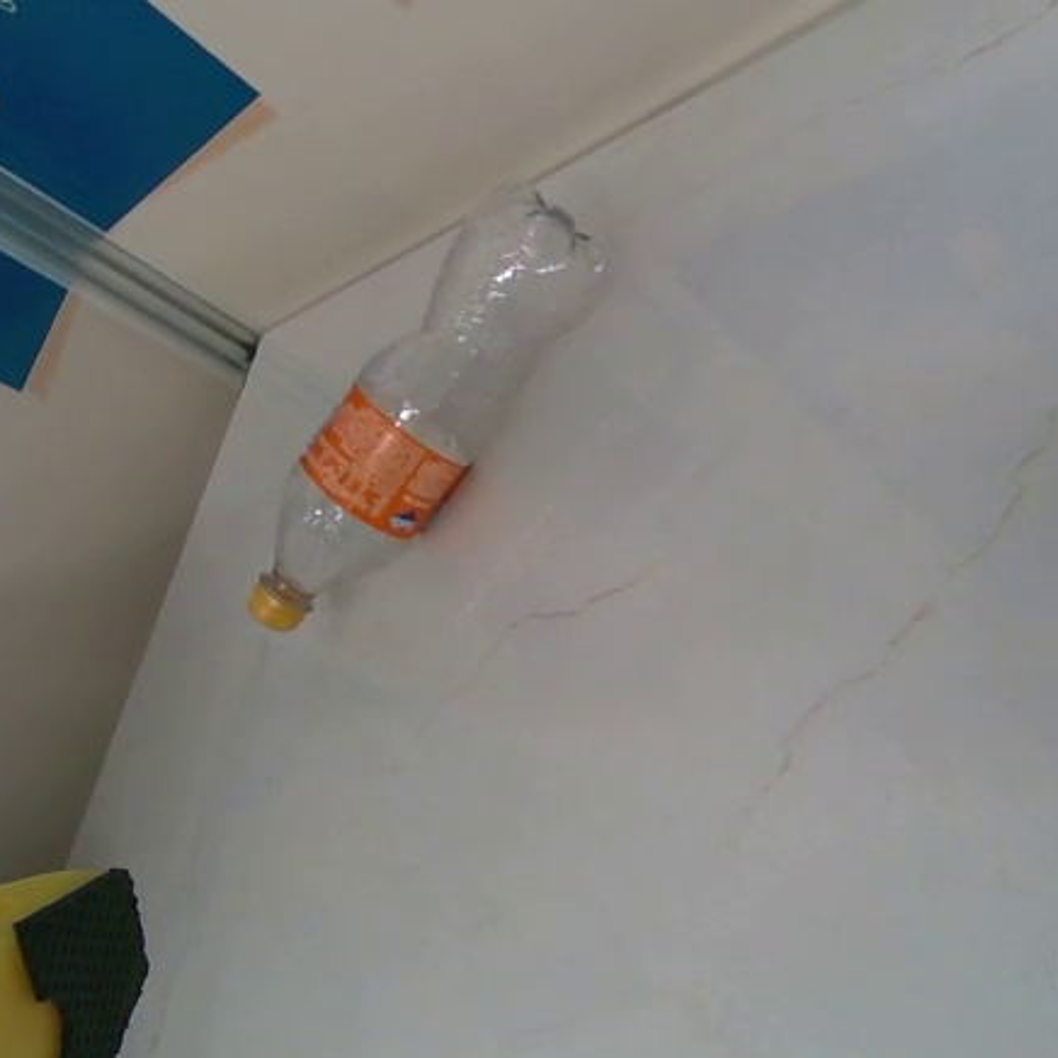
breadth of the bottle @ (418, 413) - 6.6cm
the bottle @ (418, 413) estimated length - 25.5cm
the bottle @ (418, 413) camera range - 45.4cm
